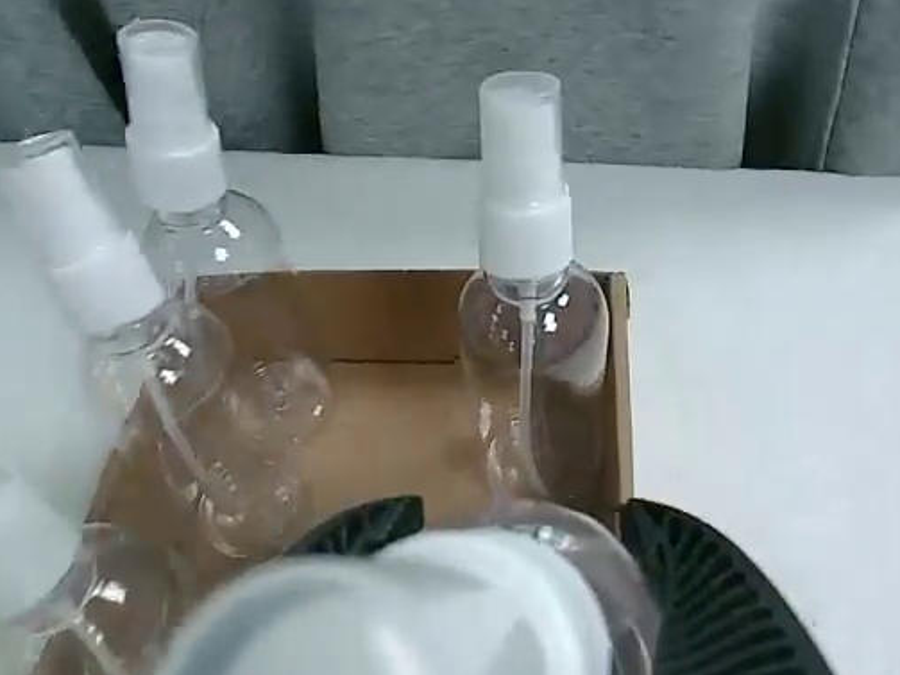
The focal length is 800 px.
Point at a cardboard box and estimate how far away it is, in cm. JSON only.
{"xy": [398, 437], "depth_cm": 30.2}
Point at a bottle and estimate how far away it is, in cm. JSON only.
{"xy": [186, 344], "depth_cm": 20.3}
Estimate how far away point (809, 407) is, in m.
0.31
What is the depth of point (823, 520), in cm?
28.5
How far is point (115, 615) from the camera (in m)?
0.16
